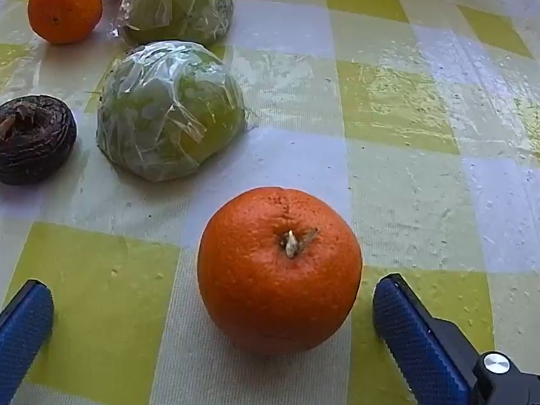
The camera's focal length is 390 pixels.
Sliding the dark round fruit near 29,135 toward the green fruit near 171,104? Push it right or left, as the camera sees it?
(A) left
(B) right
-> B
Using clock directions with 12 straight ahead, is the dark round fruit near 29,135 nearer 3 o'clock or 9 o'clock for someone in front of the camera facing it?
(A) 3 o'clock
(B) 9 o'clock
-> A
